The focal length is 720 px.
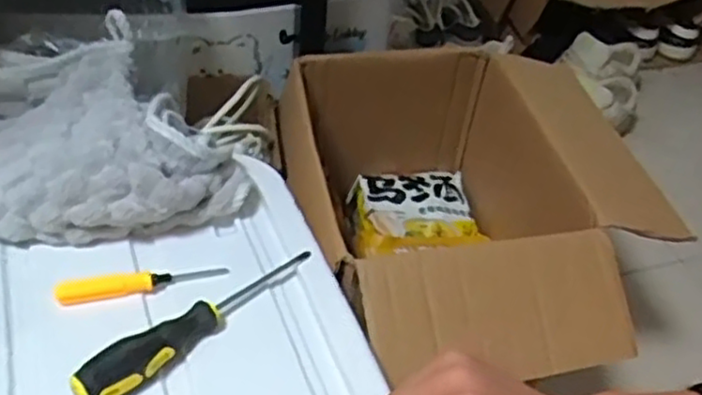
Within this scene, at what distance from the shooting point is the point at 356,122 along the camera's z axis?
900 millimetres

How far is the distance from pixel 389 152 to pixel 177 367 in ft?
1.609

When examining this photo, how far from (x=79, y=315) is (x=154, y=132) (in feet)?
0.511

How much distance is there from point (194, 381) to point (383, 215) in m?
0.429

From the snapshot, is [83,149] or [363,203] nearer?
[83,149]

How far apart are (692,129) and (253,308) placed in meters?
1.112

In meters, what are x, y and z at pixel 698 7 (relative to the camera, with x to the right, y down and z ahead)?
(0.740, -0.406, 1.498)

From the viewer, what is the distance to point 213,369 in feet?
1.729

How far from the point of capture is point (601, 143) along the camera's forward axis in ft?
2.573

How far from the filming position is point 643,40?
5.085 ft

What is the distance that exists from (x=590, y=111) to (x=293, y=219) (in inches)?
15.95

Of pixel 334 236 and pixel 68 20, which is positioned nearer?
pixel 334 236

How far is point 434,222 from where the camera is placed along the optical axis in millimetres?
903

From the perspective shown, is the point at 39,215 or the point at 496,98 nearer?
the point at 39,215

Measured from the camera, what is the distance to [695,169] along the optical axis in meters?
1.276

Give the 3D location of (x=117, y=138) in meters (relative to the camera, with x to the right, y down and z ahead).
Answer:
(-0.190, -0.048, 0.592)

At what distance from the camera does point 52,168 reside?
0.577 meters

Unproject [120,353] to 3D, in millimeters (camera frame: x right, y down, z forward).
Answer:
(-155, 105, 488)

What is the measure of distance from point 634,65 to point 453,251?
1025mm

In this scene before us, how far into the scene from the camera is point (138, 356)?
0.492 metres

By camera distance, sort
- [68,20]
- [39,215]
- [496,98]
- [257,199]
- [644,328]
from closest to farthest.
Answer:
1. [39,215]
2. [257,199]
3. [68,20]
4. [496,98]
5. [644,328]

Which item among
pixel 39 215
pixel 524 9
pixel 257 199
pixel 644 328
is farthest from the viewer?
pixel 524 9

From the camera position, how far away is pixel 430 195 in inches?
37.40
